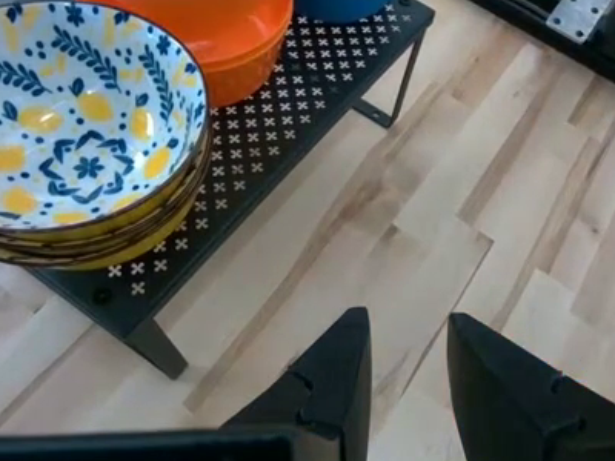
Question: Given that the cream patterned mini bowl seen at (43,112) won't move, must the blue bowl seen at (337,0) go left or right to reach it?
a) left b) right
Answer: a)

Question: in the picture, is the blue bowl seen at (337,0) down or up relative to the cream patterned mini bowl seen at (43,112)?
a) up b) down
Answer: a)

